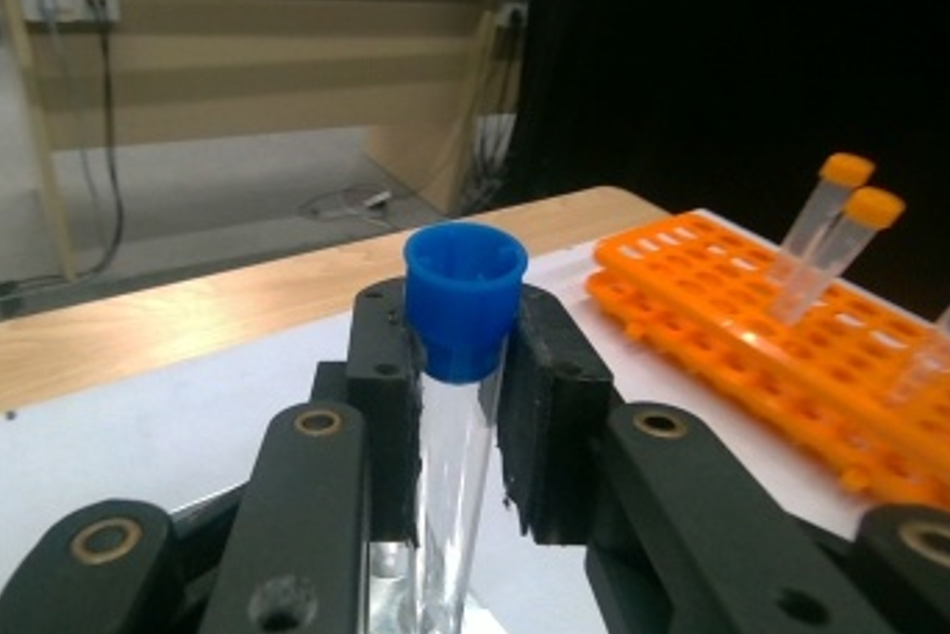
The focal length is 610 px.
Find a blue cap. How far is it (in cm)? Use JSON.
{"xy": [465, 257], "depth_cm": 10.2}
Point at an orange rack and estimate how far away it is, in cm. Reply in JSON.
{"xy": [681, 285], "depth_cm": 37.2}
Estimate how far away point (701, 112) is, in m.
1.168
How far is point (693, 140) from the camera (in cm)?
119.9
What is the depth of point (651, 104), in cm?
125.6
